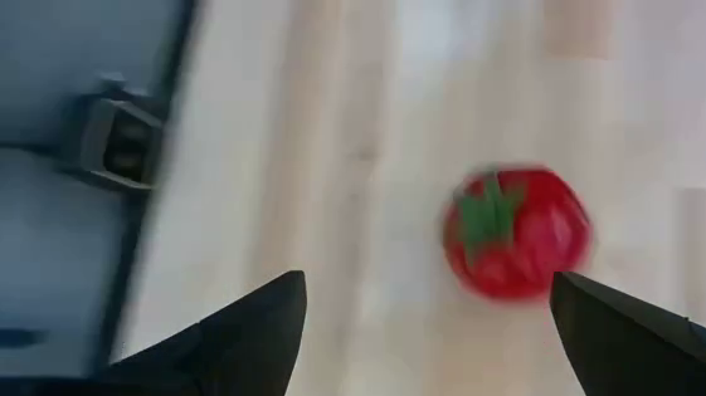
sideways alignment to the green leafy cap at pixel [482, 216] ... 2.8 centimetres to the right
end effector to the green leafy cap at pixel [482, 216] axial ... 9.1 centimetres
